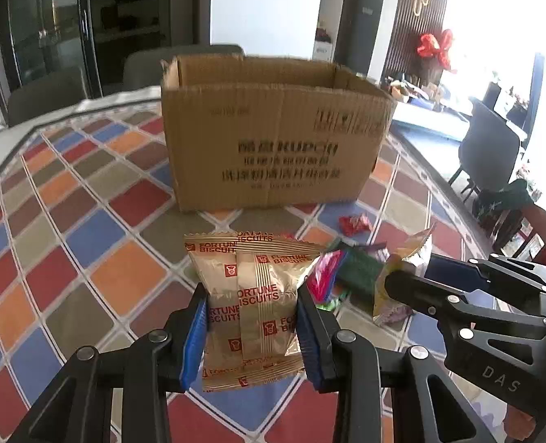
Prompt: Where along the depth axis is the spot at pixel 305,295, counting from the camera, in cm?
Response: 10.2

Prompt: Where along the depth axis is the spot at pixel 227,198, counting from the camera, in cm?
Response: 27.3

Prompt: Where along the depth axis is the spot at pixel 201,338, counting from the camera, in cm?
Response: 8.3

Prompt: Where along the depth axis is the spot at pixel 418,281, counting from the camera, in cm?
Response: 12.2

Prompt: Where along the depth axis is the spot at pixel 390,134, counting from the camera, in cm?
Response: 50.9

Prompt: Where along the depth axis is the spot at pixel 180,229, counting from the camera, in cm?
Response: 26.5

